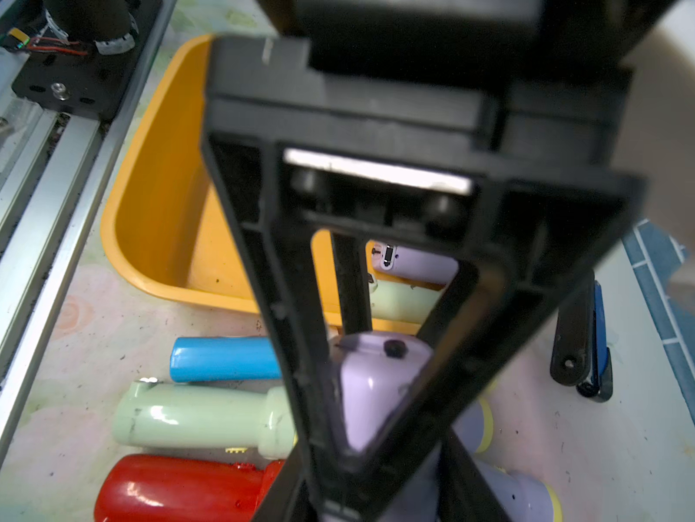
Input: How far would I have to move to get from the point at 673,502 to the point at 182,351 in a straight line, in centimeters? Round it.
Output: Measured point to point, the point at 673,502 and the point at 182,351 are 56 centimeters apart.
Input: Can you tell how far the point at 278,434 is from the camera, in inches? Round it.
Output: From the lens, the point at 278,434 is about 8 inches away.
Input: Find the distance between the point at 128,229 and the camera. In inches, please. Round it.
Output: The point at 128,229 sits 8 inches from the camera.
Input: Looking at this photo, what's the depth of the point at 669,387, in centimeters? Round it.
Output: Looking through the camera, the point at 669,387 is about 39 centimeters away.
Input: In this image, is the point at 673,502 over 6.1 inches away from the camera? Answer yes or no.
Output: Yes.
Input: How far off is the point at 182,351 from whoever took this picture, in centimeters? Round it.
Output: The point at 182,351 is at a depth of 21 centimeters.
